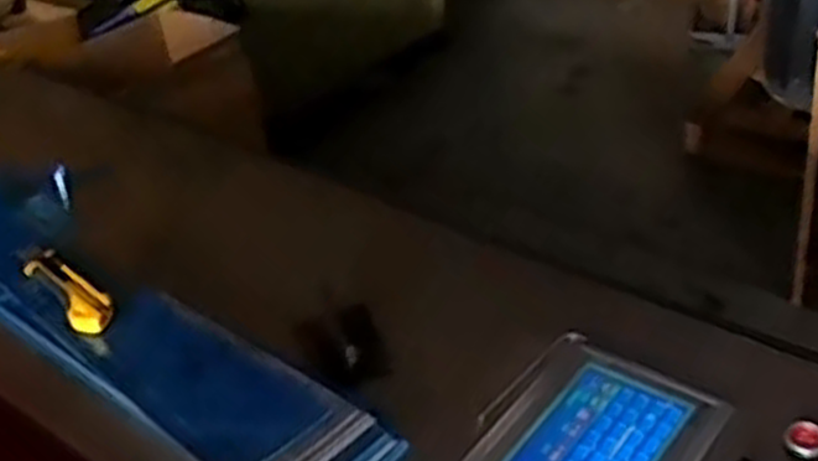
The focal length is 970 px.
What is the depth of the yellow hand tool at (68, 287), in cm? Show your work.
Opposite edges: (33, 254), (108, 329)
Real span across the view: about 9.4 cm
Apparent span = sqrt((108 - 33)^2 + (329 - 254)^2) = 106 px
Depth = focal length * real span / apparent span = 970 * 9.4 / 106 = 86.0 cm
